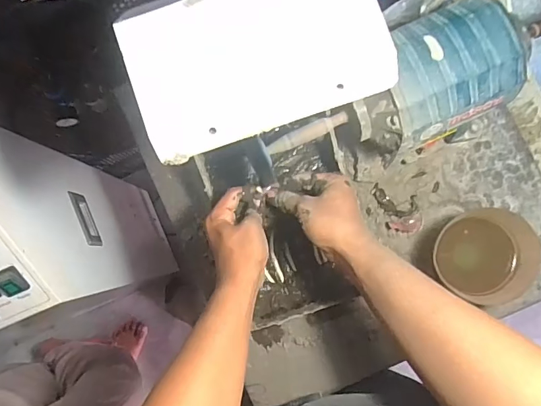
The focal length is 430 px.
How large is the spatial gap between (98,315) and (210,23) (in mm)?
1169

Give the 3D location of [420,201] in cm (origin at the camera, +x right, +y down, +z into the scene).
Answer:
(21.4, -0.2, 63.7)

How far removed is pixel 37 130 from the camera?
26.04 inches

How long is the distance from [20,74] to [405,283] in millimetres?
577

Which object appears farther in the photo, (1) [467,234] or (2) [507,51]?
(1) [467,234]

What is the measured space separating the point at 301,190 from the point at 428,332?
21.8 cm

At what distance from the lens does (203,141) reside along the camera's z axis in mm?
337

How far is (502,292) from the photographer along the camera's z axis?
58.0 cm

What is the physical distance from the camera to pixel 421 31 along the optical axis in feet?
1.591

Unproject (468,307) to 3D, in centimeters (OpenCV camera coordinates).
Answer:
(17.8, 9.5, 39.9)

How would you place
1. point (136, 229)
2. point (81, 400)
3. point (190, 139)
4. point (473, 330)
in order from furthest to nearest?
point (136, 229)
point (81, 400)
point (473, 330)
point (190, 139)

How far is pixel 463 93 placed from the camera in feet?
1.569

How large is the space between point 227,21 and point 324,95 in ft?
0.307

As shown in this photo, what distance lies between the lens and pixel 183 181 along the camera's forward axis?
0.643 metres

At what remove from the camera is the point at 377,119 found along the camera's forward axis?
497 mm

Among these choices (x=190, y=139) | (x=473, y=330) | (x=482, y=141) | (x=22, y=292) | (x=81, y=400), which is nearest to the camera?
(x=190, y=139)

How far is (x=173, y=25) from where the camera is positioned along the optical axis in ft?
1.078

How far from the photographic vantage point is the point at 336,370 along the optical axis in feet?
2.093

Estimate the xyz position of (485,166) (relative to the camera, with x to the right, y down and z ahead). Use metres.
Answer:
(0.306, -0.051, 0.646)

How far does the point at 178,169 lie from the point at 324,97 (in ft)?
1.167

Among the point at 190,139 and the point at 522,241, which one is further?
the point at 522,241

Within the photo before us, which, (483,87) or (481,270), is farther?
(481,270)

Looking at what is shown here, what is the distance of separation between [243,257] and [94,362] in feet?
1.998
